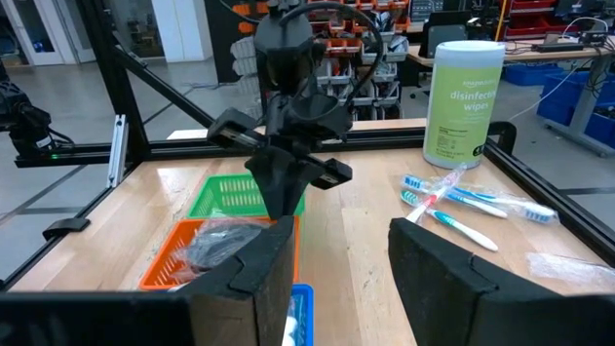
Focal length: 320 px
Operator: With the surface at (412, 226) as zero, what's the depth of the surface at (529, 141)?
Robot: 250 cm
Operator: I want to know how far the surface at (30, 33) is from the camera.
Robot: 494 cm
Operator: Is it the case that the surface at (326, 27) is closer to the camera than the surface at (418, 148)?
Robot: nope
